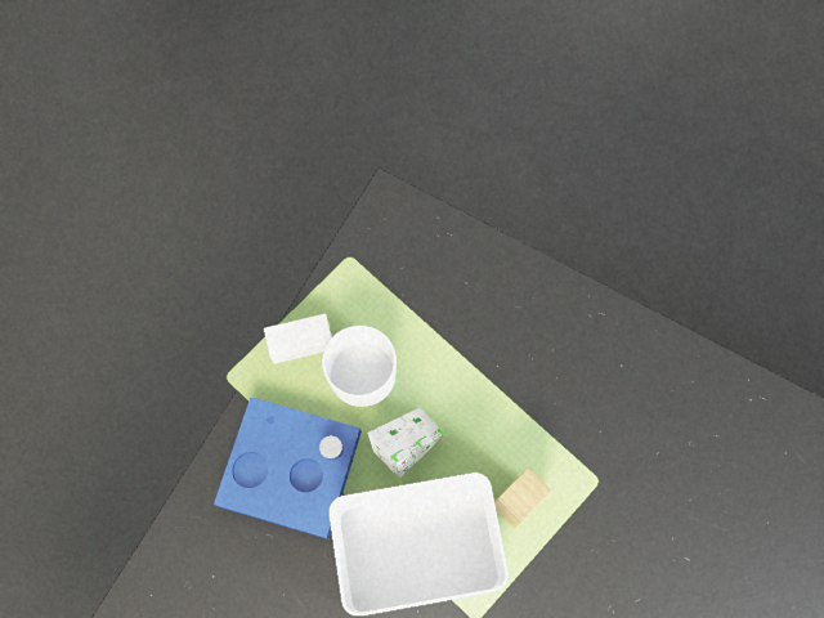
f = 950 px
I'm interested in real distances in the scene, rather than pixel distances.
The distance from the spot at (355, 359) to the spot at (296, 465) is 6.3 inches.
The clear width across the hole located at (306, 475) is 1.7 inches.
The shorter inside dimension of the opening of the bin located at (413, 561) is 5.0 inches.
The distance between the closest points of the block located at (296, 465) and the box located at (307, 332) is 2.2 inches.
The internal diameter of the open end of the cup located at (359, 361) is 3.5 inches.
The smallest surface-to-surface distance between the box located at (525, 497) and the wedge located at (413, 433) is 4.2 inches.
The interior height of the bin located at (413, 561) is 4.7 inches.
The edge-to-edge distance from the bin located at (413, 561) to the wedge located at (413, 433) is 1.0 inches.
